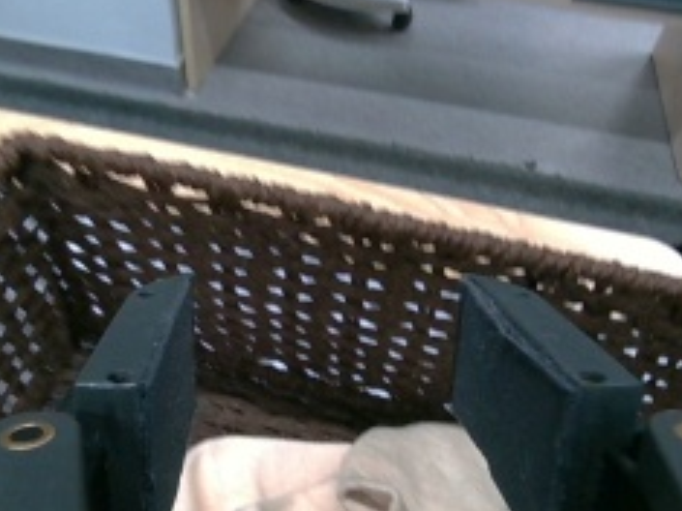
The surface at column 535, row 468 lies at roughly 8 centimeters from the camera.
Measured from the camera, the surface at column 140, row 24 is 143 centimeters away.
The surface at column 666, row 21 and the surface at column 140, row 24 sit about 108 centimeters from each other.
Of the surface at column 666, row 21 and the surface at column 407, row 300, the one sitting further away is the surface at column 666, row 21.
The scene depth at the surface at column 56, row 384 is 27 centimeters.
